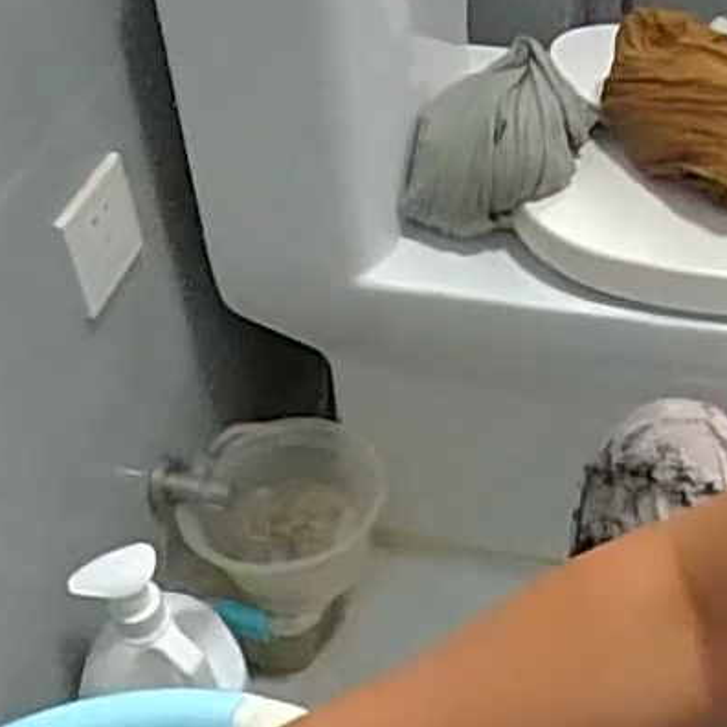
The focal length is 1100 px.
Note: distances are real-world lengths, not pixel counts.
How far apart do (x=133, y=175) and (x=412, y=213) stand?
21.6 cm

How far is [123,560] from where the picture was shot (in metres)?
0.810

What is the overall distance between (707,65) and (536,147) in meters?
0.149

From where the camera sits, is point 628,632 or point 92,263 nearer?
point 628,632

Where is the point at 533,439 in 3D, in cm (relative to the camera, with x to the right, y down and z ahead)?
(15.3, 6.9, 99.2)

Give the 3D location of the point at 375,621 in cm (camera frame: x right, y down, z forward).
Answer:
(1.3, 25.8, 113.1)

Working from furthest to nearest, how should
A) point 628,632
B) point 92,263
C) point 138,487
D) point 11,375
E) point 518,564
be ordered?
point 518,564
point 138,487
point 11,375
point 92,263
point 628,632

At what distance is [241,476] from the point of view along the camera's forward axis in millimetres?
1005

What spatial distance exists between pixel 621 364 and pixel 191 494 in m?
0.387

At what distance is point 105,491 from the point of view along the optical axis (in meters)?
0.977

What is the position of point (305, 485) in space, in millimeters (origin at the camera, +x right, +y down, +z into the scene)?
(-52, 111, 1032)

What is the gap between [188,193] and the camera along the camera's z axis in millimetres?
854

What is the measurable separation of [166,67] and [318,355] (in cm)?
31.3

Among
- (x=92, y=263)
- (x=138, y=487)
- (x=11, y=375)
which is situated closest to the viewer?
(x=92, y=263)

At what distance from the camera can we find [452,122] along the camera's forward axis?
2.748ft

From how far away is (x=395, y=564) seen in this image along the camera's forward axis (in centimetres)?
113.3

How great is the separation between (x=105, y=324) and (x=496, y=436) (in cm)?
36.1

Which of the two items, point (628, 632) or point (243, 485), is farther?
point (243, 485)

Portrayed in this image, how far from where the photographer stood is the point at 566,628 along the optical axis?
41.9 centimetres

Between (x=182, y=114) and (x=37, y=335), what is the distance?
0.205 meters

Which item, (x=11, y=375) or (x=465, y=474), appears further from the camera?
(x=465, y=474)

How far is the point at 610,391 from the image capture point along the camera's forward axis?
2.971ft

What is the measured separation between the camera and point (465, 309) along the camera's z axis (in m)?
0.885
